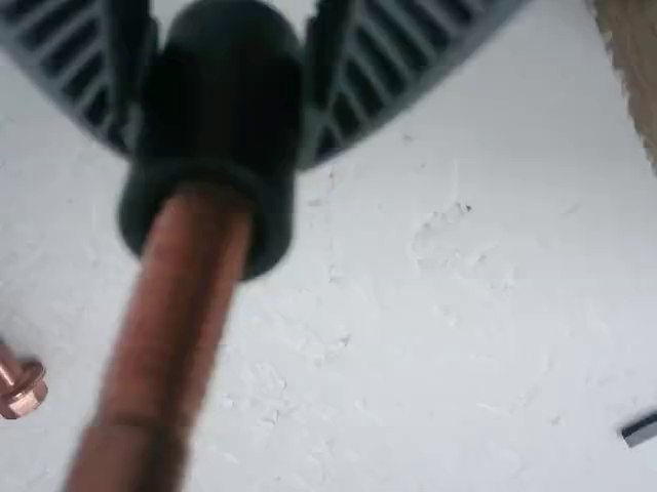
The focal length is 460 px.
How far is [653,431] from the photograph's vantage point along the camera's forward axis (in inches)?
8.33

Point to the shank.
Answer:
(180,327)

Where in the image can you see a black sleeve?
[209,134]
